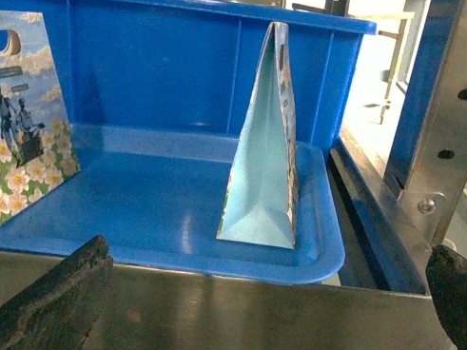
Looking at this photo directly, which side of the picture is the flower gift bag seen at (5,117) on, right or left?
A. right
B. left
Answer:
B
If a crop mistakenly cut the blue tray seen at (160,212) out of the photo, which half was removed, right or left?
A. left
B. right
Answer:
A
